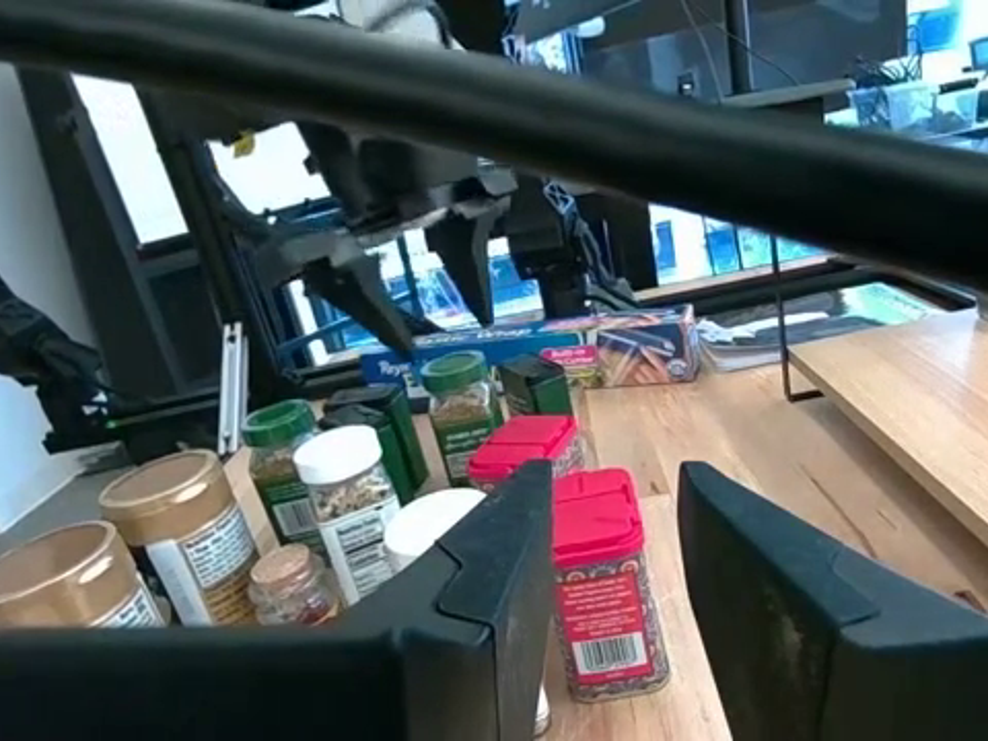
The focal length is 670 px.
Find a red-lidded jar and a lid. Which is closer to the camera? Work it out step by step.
Red-lidded jar: at (610, 630), depth ≈ 28.2 cm
Lid: at (340, 453), depth ≈ 34.3 cm
Comparison: 28.2 < 34.3
Answer: red-lidded jar
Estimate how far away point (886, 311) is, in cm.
65.7
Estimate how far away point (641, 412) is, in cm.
56.8
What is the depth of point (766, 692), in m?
0.072
